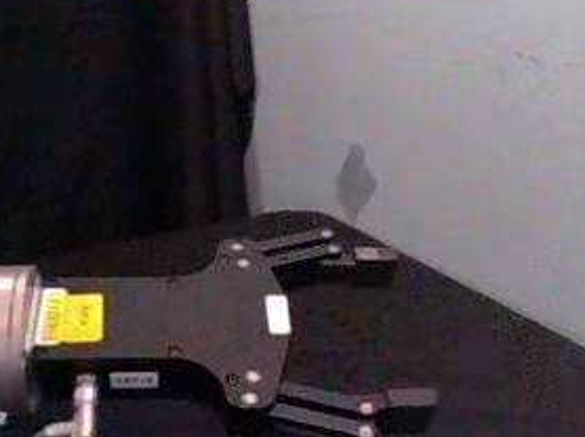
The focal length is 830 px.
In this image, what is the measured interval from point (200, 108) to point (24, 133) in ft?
0.628

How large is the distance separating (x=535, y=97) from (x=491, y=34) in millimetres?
59

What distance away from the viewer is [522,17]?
56.5cm

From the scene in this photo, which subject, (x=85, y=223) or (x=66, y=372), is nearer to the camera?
(x=66, y=372)

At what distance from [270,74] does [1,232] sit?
33.6cm

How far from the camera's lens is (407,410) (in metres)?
0.294

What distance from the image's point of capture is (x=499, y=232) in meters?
0.625

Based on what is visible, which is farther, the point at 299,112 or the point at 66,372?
the point at 299,112

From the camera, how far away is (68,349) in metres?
0.294

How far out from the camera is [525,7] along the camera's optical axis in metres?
0.562

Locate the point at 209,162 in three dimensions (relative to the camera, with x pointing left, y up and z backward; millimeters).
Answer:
(95, 62, -943)

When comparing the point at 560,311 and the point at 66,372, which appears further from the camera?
the point at 560,311

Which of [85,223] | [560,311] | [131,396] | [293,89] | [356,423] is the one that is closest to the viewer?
[356,423]

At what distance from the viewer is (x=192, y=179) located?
934mm

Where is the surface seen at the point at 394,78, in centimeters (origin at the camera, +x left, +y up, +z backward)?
(-8.4, 11.6, -70.5)

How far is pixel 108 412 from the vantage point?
498mm

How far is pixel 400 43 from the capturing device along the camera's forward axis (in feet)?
2.254

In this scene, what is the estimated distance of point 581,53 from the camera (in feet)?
1.733

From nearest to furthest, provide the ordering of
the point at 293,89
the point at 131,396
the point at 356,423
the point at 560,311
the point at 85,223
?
the point at 356,423 → the point at 131,396 → the point at 560,311 → the point at 293,89 → the point at 85,223

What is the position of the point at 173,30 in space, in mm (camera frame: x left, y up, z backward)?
(128, 200, -893)

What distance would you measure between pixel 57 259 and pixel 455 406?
432mm

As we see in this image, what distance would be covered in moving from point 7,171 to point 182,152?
0.621 feet

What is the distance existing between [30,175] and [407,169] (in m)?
0.415
